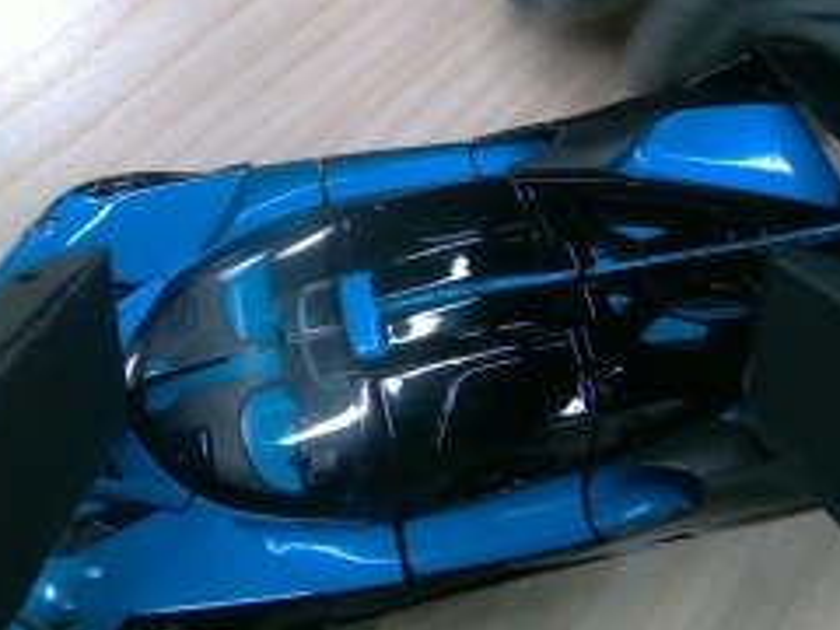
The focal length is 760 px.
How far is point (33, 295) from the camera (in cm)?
7.6
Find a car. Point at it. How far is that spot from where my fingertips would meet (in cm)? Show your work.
Where the fingertips would meet: at (425, 292), depth ≈ 11.4 cm
Car: at (435, 334), depth ≈ 9.3 cm
Forward = object depth - fingertip depth = 9.3 - 11.4 = -2.1 cm
Right of the fingertips ≈ 0.0 cm
Down from the fingertips ≈ 0.4 cm
Distance = √(forward² + right² + down²) = √((-2.1)² + 0.0² + 0.4²) = 2.1 cm
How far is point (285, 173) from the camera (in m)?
0.12
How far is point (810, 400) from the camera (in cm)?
7.8
